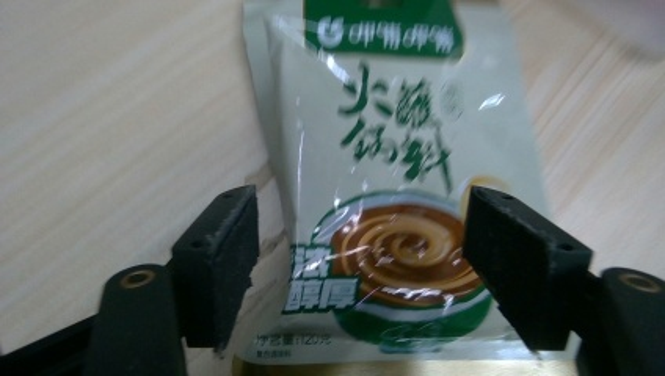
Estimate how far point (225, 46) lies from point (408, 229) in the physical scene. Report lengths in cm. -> 11.8 cm.
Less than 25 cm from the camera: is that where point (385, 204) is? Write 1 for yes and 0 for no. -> 1
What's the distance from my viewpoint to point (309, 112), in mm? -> 135 mm.
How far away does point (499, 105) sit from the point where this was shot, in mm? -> 152 mm.
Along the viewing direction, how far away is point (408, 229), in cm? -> 11.8 cm.
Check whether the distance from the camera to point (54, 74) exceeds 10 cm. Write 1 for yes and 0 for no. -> 1
